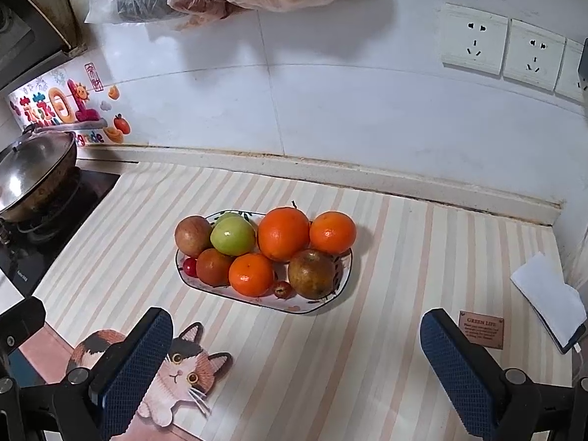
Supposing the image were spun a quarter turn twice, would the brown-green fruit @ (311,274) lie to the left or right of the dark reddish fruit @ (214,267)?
Left.
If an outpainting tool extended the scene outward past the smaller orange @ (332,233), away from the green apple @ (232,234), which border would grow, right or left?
Right.
